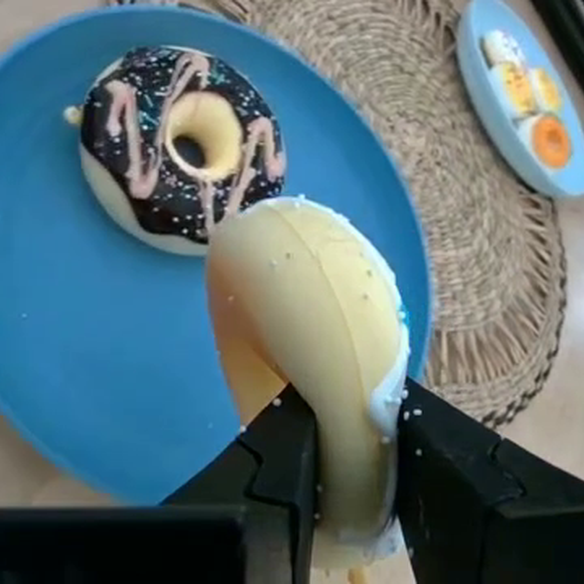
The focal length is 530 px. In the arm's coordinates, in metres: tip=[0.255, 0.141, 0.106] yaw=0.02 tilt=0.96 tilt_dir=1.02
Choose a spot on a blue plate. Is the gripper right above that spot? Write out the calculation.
Blue plate: pixel (73, 307)
Where the gripper would land: (167, 440)
Offset right in the image ≈ -0.035 m
Offset up in the image ≈ 0.041 m
Image right, in the arm's axes = (cos(yaw), sin(yaw)) = (cos(0.02), sin(0.02)) = (1.000, 0.020)
Image up, in the arm's axes = (-sin(yaw), cos(yaw)) = (-0.020, 1.000)
Move = offset right × image right + offset up × image up = -0.035 × (1.000, 0.020) + 0.041 × (-0.020, 1.000) = (-0.036, 0.040) m
Goal = tip + move = (0.255, 0.141) + (-0.036, 0.040) = (0.219, 0.181) m
Distance to move = √((-0.036)² + 0.040²) = 0.054 m
Lined up (within 0.02 m)? 0.054 ≥ 0.02, so no
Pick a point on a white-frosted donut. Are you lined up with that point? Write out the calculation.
White-frosted donut: pixel (309, 315)
Where the gripper would land: (167, 440)
Offset right in the image ≈ -0.022 m (measured parallel to the ground, though from here the point appears right of the landing spot)
Offset up in the image ≈ 0.006 m
Image right, in the arm's axes = (cos(yaw), sin(yaw)) = (cos(0.02), sin(0.02)) = (1.000, 0.020)
Image up, in the arm's axes = (-sin(yaw), cos(yaw)) = (-0.020, 1.000)
Move = offset right × image right + offset up × image up = -0.022 × (1.000, 0.020) + 0.006 × (-0.020, 1.000) = (-0.022, 0.006) m
Goal = tip + move = (0.255, 0.141) + (-0.022, 0.006) = (0.233, 0.147) m
Distance to move = √((-0.022)² + 0.006²) = 0.023 m
Lined up (within 0.02 m)? 0.023 ≥ 0.02, so no
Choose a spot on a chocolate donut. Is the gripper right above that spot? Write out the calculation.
Chocolate donut: pixel (171, 96)
Where the gripper would land: (167, 440)
Offset right in the image ≈ -0.021 m
Offset up in the image ≈ 0.118 m
Image right, in the arm's axes = (cos(yaw), sin(yaw)) = (cos(0.02), sin(0.02)) = (1.000, 0.020)
Image up, in the arm's axes = (-sin(yaw), cos(yaw)) = (-0.020, 1.000)
Move = offset right × image right + offset up × image up = -0.021 × (1.000, 0.020) + 0.118 × (-0.020, 1.000) = (-0.023, 0.118) m
Goal = tip + move = (0.255, 0.141) + (-0.023, 0.118) = (0.232, 0.259) m
Distance to move = √((-0.023)² + 0.118²) = 0.120 m
Lined up (within 0.02 m)? 0.120 ≥ 0.02, so no
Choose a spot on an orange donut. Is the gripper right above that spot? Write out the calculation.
Orange donut: pixel (549, 137)
Where the gripper would land: (167, 440)
Offset right in the image ≈ 0.279 m
Offset up in the image ≈ 0.251 m
Image right, in the arm's axes = (cos(yaw), sin(yaw)) = (cos(0.02), sin(0.02)) = (1.000, 0.020)
Image up, in the arm's axes = (-sin(yaw), cos(yaw)) = (-0.020, 1.000)
Move = offset right × image right + offset up × image up = 0.279 × (1.000, 0.020) + 0.251 × (-0.020, 1.000) = (0.274, 0.257) m
Goal = tip + move = (0.255, 0.141) + (0.274, 0.257) = (0.529, 0.398) m
Distance to move = √(0.274² + 0.257²) = 0.376 m
Lined up (within 0.02 m)? 0.376 ≥ 0.02, so no
